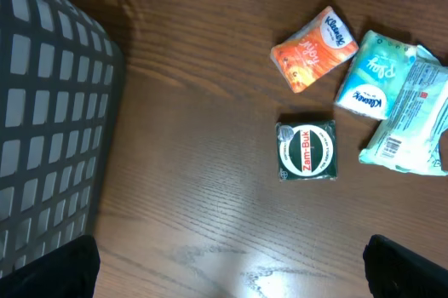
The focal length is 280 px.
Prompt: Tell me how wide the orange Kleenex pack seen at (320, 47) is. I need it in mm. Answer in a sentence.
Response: In reality, the orange Kleenex pack seen at (320, 47) is 48 millimetres wide.

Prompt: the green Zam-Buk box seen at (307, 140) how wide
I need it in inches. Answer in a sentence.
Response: Edge to edge, the green Zam-Buk box seen at (307, 140) spans 2.4 inches.

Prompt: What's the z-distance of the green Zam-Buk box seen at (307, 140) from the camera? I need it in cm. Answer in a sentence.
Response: From the viewpoint of this photo, the green Zam-Buk box seen at (307, 140) is 29.3 centimetres away.

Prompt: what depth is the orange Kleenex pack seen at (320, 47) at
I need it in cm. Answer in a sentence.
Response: The camera is separated from the orange Kleenex pack seen at (320, 47) by 26.9 centimetres.

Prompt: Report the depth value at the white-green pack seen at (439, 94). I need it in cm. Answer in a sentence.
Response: In this image, the depth of the white-green pack seen at (439, 94) is roughly 25.3 centimetres.

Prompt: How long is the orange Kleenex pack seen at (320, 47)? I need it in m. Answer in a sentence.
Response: At full length, the orange Kleenex pack seen at (320, 47) measures close to 0.074 metres.

